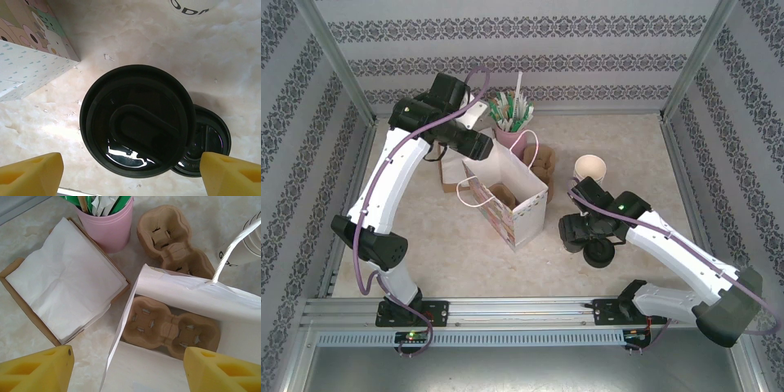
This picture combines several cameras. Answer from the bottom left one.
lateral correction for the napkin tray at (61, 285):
left
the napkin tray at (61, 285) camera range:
34.8 cm
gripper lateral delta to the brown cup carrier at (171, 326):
right by 9.3 cm
